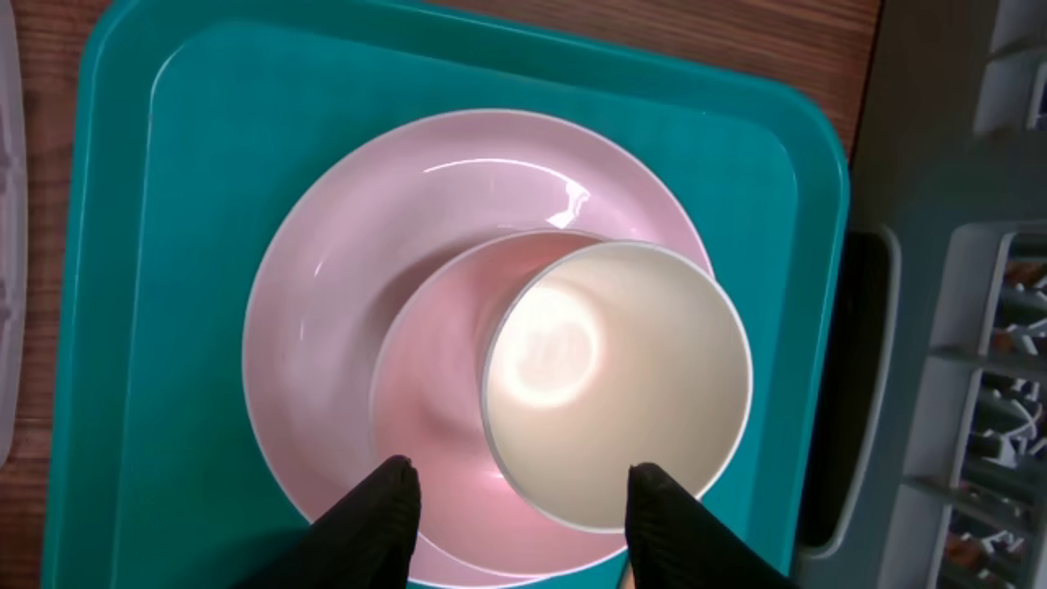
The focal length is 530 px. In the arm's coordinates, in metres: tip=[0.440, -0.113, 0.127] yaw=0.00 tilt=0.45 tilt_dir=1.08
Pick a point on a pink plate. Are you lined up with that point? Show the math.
Pink plate: at (470, 177)
Where the gripper would land: (458, 365)
Error right in the picture ≈ 0.006 m
Error up in the picture ≈ 0.073 m
Picture right, in the arm's axes = (cos(yaw), sin(yaw)) = (cos(0.00), sin(0.00)) = (1.000, 0.000)
Picture up, in the arm's axes = (-sin(yaw), cos(yaw)) = (0.000, 1.000)
Move = error right * picture right + error up * picture up = 0.006 * (1.000, 0.000) + 0.073 * (0.000, 1.000) = (0.006, 0.073) m
New position = tip + move = (0.440, -0.113) + (0.006, 0.073) = (0.446, -0.040) m
Distance to move = sqrt(0.006^2 + 0.073^2) = 0.073 m
Lined up (within 0.02 m)? 0.073 >= 0.02, so no
